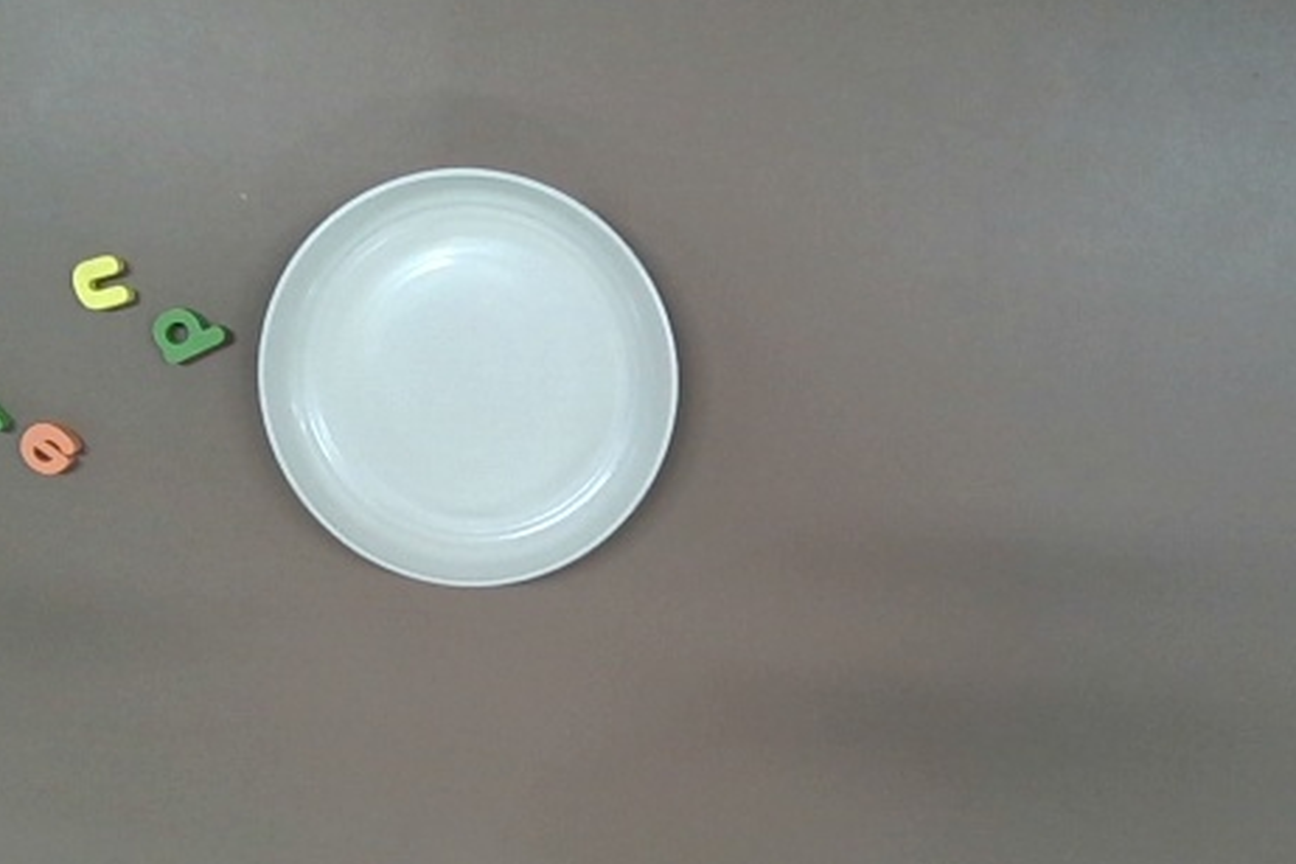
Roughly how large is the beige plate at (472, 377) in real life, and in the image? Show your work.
True size: about 20.2 cm
Edge pixels: (256, 378), (680, 378)
Size in the image = 680 - 256 = 424 px
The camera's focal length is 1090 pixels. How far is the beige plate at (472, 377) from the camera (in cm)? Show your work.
Distance from the camera = focal length * true size / size in the image = 1090 * 20.2 / 424 = 51.9 cm
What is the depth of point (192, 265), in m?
0.525
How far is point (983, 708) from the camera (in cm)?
57.8
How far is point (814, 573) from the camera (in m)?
0.561
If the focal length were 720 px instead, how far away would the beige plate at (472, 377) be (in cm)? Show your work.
Distance from the camera = focal length * true size / size in the image = 720 * 20.2 / 424 = 34.3 cm
